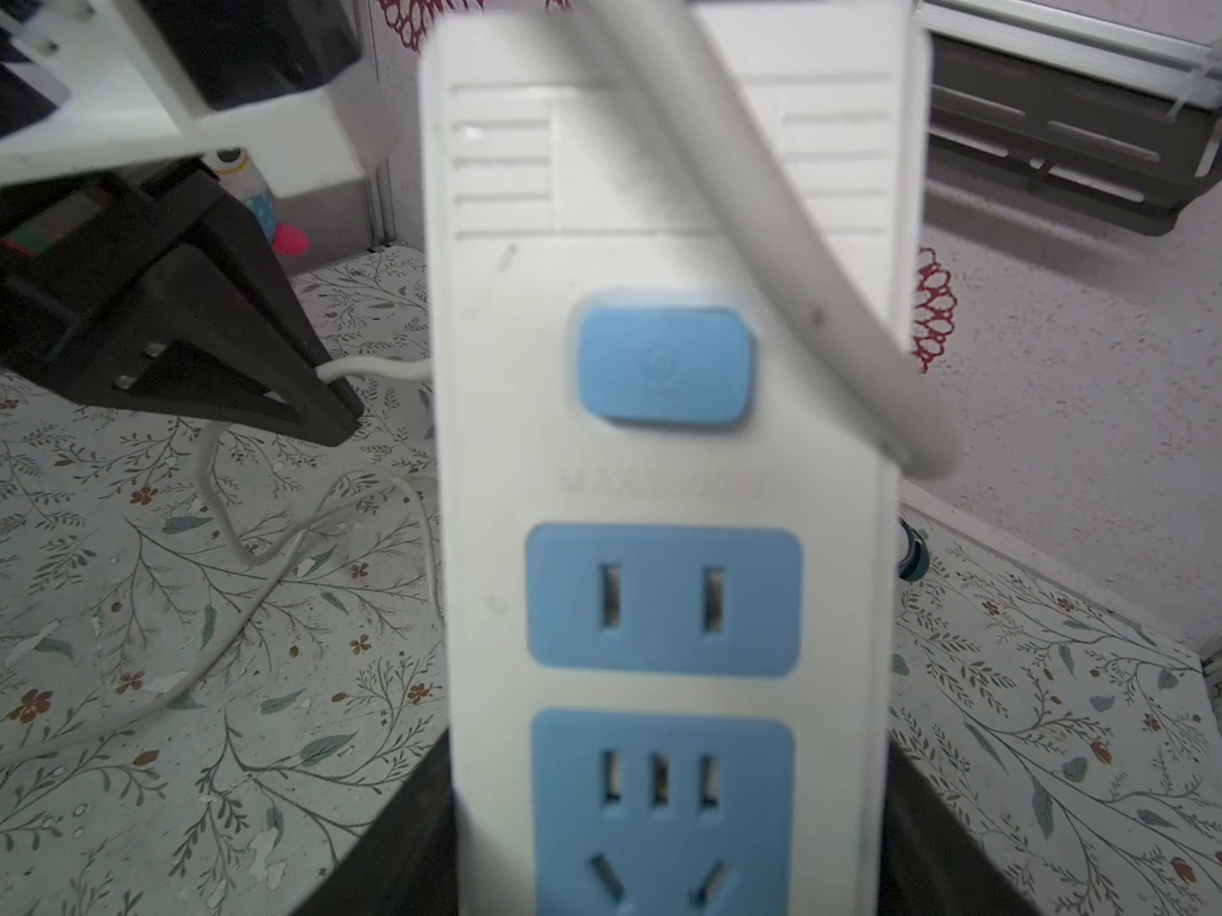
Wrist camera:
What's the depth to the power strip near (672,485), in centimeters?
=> 6.1 centimeters
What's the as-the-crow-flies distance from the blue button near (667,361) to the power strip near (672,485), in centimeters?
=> 1.3 centimeters
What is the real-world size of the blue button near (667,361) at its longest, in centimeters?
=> 1.9 centimeters
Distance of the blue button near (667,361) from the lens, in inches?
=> 2.3 inches
